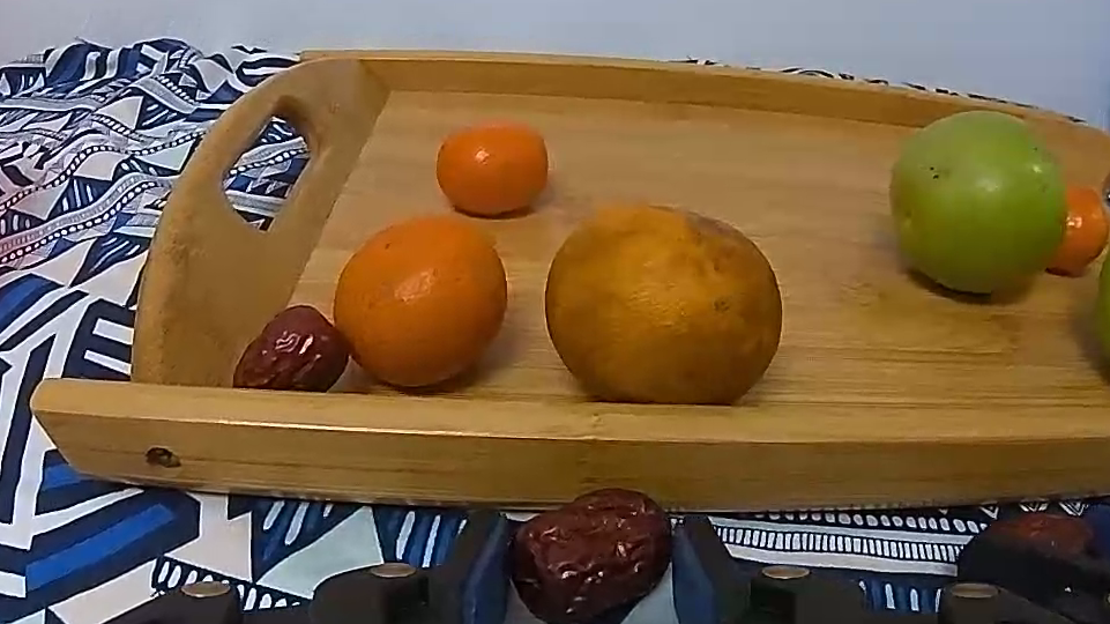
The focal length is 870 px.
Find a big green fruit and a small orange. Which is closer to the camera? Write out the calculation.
Big green fruit: pixel (978, 193), depth: about 23.0 cm
Small orange: pixel (419, 303), depth: about 18.2 cm
Compare the depths: 18.2 < 23.0
Closer to the camera: small orange
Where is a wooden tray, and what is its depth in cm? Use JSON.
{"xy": [946, 428], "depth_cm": 17.3}
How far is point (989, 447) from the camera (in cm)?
17.3
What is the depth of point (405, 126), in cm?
33.7
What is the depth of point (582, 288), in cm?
17.5
